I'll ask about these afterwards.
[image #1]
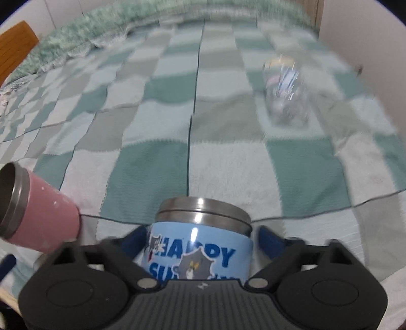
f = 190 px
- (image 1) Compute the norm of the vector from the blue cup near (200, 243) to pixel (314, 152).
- 187 mm
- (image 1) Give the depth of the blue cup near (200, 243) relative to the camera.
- 90 mm
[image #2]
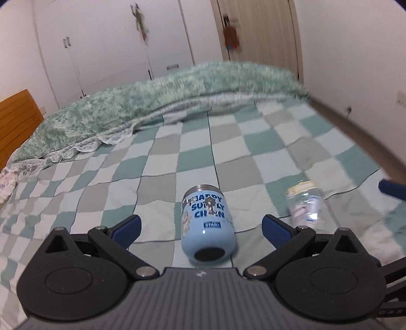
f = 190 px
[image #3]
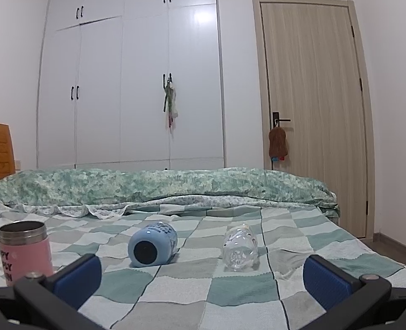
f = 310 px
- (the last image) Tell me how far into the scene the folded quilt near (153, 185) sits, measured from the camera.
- 1251 mm
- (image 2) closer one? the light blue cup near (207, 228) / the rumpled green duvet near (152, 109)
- the light blue cup
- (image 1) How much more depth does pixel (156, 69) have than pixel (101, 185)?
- 130 mm
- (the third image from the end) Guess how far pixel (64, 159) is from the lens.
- 242 mm
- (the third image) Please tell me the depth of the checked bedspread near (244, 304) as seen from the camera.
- 365 mm
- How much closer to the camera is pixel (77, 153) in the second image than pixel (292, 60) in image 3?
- 1617 mm
